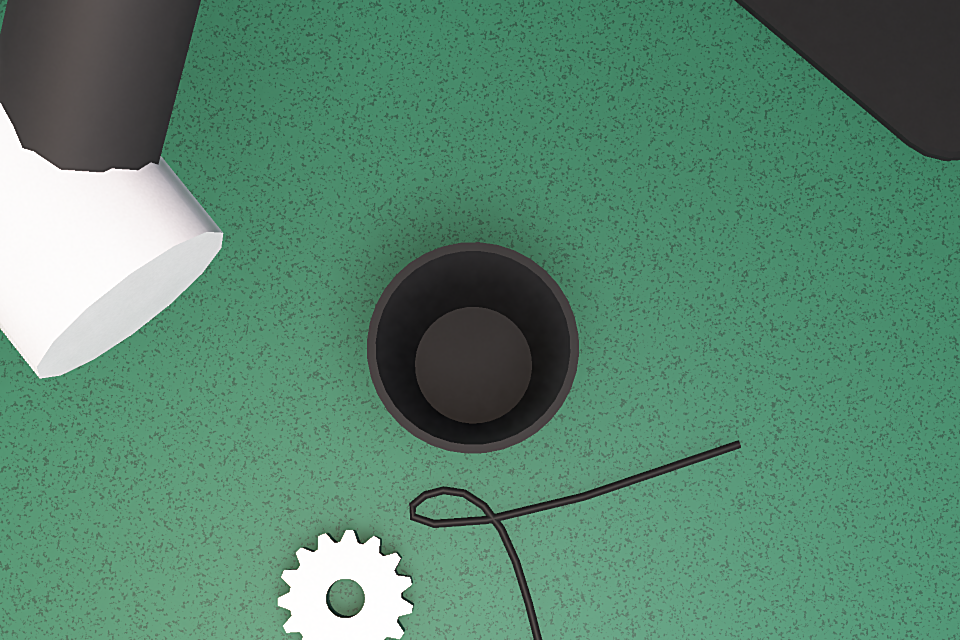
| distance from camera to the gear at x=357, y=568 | 25.2 in. |
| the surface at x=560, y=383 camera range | 23.4 in. |
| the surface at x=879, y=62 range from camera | 26.3 in. |
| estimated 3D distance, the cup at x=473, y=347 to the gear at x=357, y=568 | 3.7 in. |
